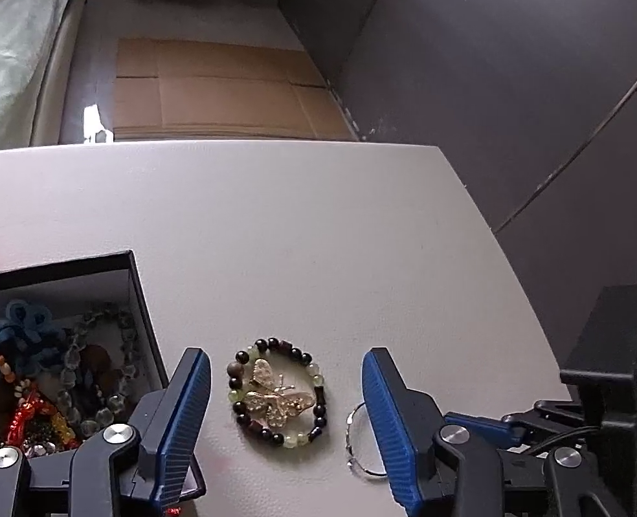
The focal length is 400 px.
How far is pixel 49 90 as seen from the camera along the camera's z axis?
50.9 cm

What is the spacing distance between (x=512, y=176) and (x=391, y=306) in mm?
570

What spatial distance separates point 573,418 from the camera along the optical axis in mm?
193

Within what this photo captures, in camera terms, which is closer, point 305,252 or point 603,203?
point 305,252

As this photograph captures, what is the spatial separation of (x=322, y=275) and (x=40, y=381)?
7.55 inches

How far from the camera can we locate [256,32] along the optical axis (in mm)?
1327

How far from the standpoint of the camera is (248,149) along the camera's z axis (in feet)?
1.049

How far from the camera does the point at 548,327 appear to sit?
662 millimetres

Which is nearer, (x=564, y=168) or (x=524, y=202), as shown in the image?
(x=564, y=168)

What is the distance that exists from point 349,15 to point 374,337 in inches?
46.01

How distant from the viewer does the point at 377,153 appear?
0.380 metres

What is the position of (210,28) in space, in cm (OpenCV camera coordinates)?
(-37.9, -84.8, 124.8)

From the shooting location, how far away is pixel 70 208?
0.750 ft

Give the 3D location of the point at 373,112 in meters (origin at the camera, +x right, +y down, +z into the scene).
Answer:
(0.163, -0.414, 1.076)

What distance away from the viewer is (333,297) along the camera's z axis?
0.897 feet

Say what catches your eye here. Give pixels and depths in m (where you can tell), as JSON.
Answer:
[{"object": "bracelet", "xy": [278, 442]}, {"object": "dark wall", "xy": [540, 31], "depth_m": 0.583}]

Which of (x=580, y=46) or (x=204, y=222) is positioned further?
(x=580, y=46)

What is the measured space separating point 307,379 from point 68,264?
150mm
